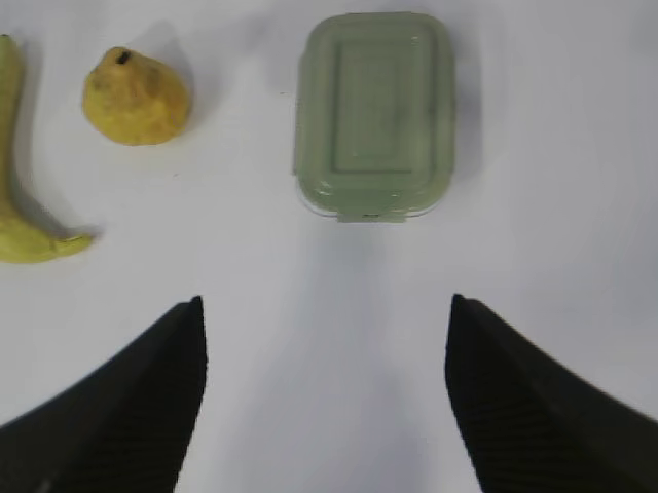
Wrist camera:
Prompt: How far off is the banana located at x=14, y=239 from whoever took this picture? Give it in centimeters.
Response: 36.3 cm

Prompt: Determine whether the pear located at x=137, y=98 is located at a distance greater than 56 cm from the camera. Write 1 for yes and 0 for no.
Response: 0

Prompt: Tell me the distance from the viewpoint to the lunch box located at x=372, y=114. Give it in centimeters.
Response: 33.5 cm

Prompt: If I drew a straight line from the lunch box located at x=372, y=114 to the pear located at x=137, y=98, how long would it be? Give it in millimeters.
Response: 160 mm

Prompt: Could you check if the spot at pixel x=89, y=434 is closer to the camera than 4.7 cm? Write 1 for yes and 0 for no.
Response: 0

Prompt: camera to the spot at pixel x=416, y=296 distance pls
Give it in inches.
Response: 14.5 in

